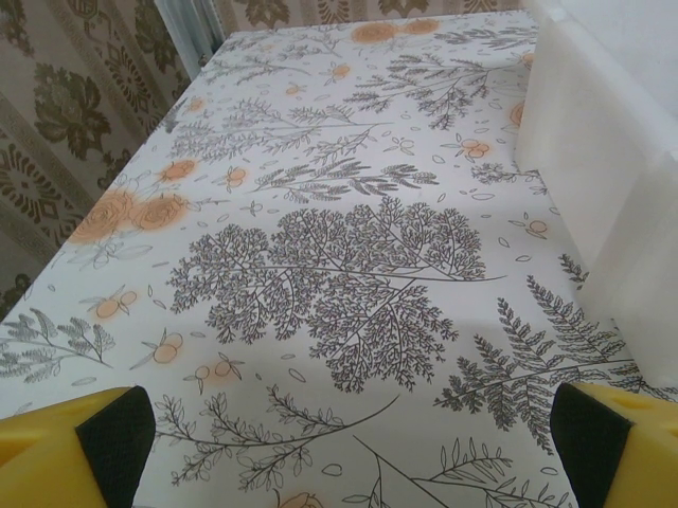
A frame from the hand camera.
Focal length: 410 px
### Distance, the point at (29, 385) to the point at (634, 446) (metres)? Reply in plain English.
The estimated distance from the point at (634, 446) to the point at (29, 385) is 0.226 metres.

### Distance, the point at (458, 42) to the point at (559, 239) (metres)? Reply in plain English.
The estimated distance from the point at (559, 239) to the point at (458, 42) is 0.207 metres.

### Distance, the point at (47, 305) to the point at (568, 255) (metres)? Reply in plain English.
The estimated distance from the point at (568, 255) to the point at (47, 305) is 0.261 metres.

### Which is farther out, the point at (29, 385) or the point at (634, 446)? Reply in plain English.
Depth comparison of the point at (29, 385) and the point at (634, 446): the farther is the point at (29, 385).

